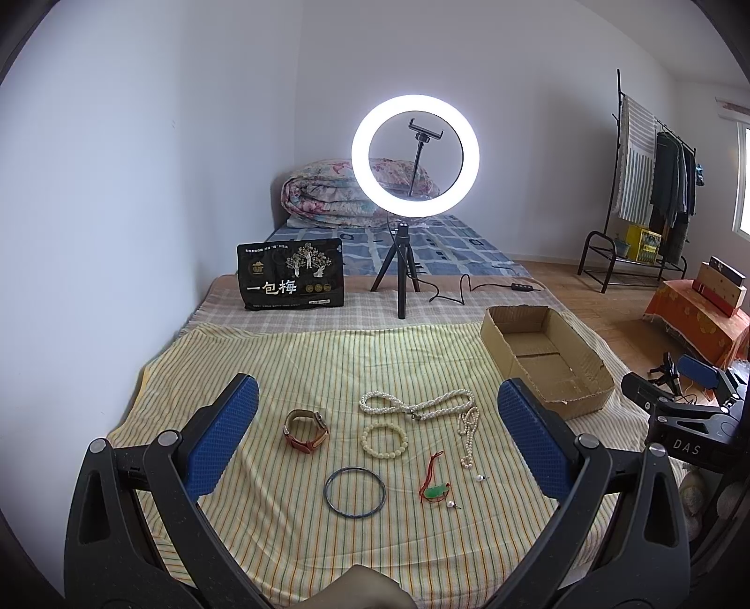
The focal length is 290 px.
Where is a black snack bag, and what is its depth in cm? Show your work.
Pixel: (291, 274)
Edges: (289, 241), (292, 308)
Size in the image = sqrt((292 - 289)^2 + (308 - 241)^2) = 67 px
Actual size ≈ 14.7 cm
Distance from the camera = focal length * actual size / size in the image = 290 * 14.7 / 67 = 63.6 cm
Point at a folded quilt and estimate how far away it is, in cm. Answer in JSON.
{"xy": [327, 197], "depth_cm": 124.9}
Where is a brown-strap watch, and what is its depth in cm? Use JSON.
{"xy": [306, 430], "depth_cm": 34.8}
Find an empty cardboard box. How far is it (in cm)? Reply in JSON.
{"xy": [546, 358], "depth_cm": 47.9}
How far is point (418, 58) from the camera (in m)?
1.328
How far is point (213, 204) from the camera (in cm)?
65.9
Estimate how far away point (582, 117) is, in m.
1.450
